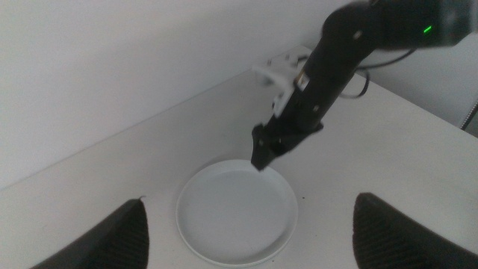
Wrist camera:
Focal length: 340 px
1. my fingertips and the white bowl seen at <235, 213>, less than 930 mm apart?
Yes.
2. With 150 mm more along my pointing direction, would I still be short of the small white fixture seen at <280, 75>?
Yes.
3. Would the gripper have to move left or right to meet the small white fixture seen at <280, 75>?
Right.
